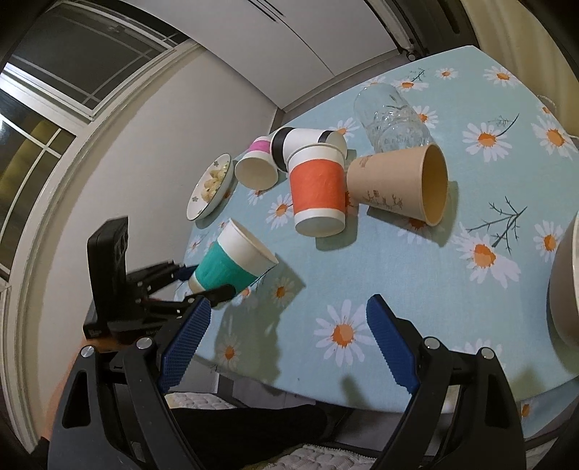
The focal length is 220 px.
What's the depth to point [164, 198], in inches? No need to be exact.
31

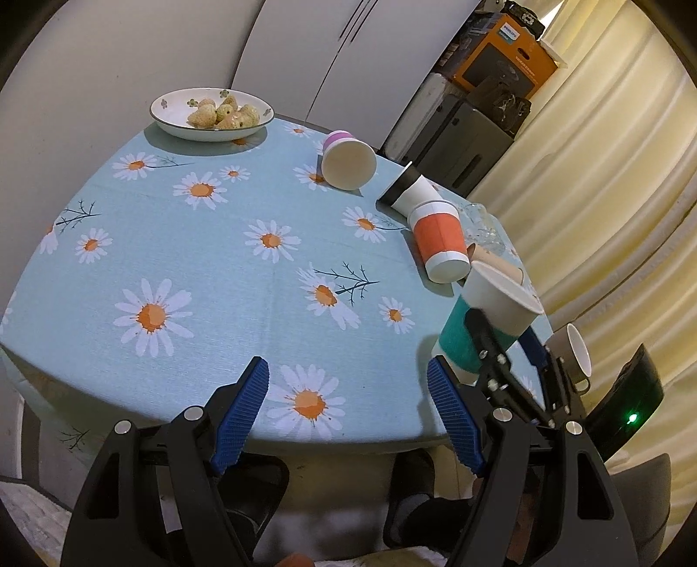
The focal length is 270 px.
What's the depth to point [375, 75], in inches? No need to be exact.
45

